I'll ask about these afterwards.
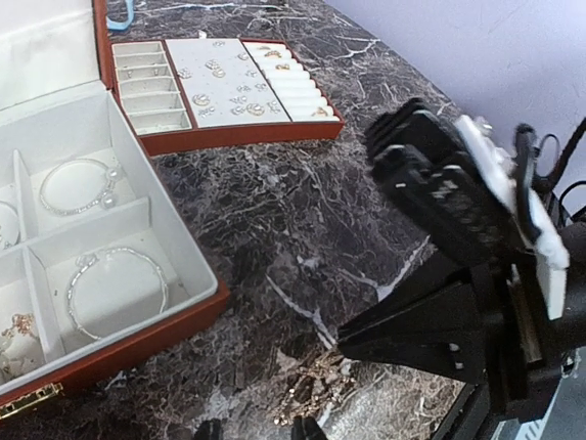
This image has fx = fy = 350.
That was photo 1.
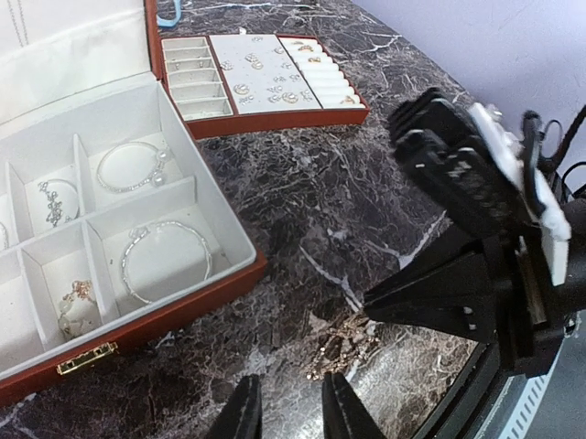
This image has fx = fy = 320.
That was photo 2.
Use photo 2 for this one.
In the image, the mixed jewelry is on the left.
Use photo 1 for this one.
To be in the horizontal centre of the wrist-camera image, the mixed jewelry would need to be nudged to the right.
